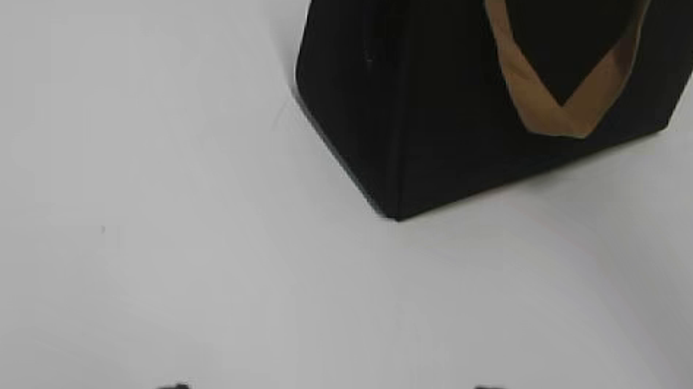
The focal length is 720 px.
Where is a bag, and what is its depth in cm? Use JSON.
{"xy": [433, 84], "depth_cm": 41.4}
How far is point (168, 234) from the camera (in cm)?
45.1
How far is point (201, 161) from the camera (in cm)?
49.6
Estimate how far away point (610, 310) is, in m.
0.430
